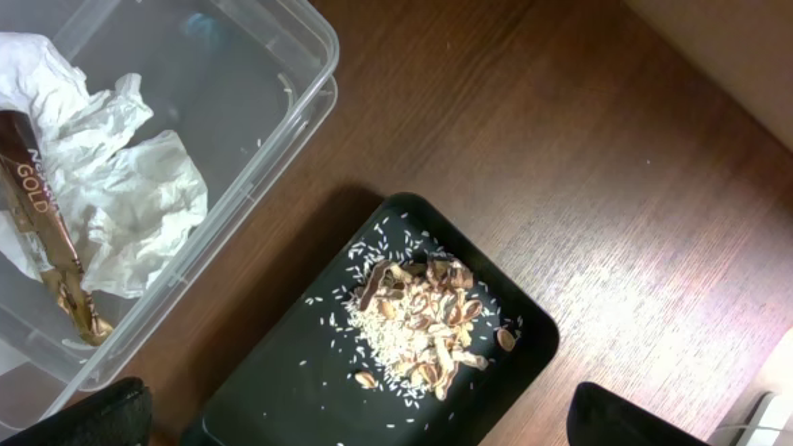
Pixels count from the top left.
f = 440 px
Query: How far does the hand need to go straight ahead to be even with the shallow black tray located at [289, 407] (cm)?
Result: 20.6 cm
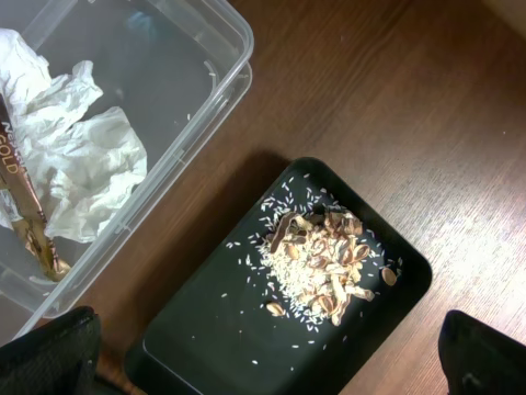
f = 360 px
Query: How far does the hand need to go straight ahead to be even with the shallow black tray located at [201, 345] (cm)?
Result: 19.9 cm
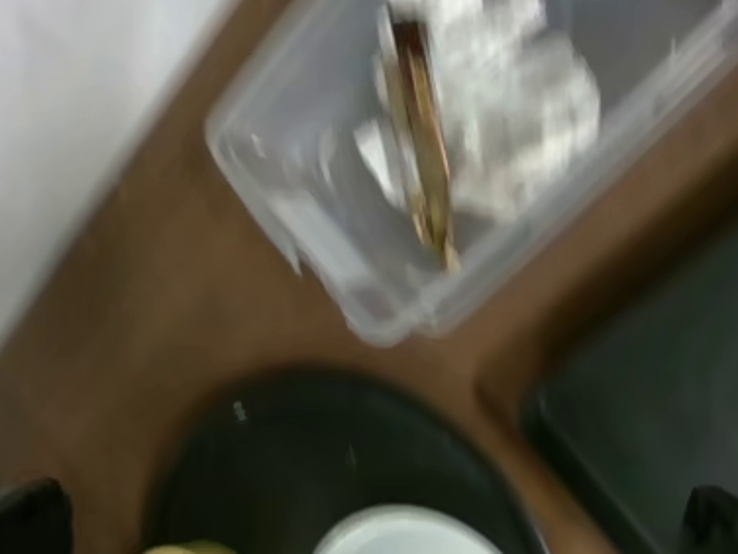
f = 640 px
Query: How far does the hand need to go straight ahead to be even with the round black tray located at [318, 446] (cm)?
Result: 32.9 cm
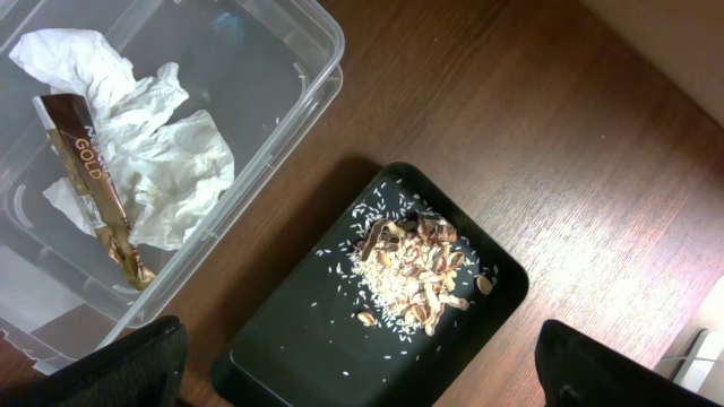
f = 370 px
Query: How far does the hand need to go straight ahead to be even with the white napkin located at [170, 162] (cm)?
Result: 23.7 cm
